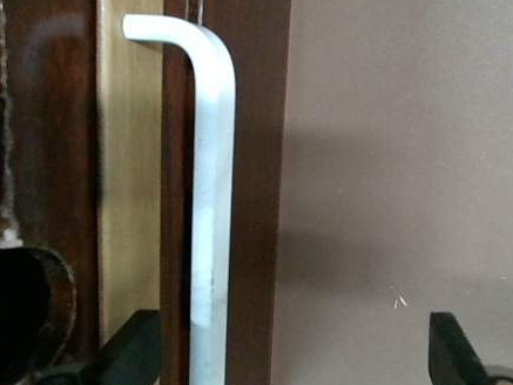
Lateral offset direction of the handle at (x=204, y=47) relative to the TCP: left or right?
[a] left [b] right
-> [a] left
